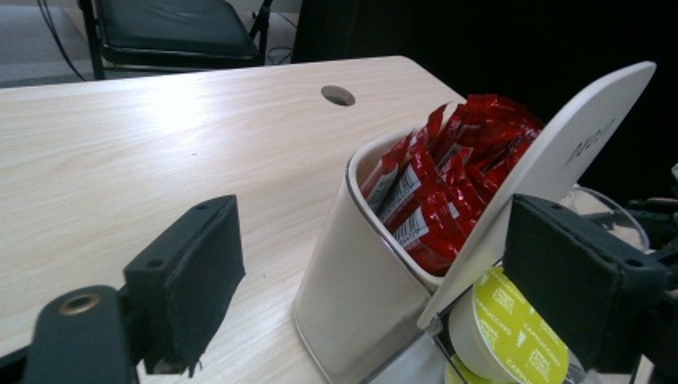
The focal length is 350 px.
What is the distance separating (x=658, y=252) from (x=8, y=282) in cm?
53.9

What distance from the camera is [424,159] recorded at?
0.146 m

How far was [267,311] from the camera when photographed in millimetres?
242

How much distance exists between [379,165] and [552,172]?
0.060 metres

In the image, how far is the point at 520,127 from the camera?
207mm

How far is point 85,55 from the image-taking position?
1180 millimetres

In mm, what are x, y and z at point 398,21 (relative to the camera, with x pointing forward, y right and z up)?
(1245, 215, 615)

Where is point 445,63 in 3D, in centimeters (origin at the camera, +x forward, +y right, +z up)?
(111.0, 34.0, 41.4)

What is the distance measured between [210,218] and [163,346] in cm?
2.8

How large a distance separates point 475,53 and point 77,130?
100.8 cm

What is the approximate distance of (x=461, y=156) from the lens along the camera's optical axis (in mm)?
157

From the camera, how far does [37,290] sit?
20.6 cm

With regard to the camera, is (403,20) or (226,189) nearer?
(226,189)

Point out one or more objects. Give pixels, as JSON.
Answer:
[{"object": "raised lid", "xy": [576, 144]}]

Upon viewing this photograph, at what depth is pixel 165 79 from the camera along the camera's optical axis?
0.382 meters

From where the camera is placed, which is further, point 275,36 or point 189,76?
point 275,36

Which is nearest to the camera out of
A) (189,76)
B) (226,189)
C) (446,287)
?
(446,287)

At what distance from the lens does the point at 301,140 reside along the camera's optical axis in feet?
1.255
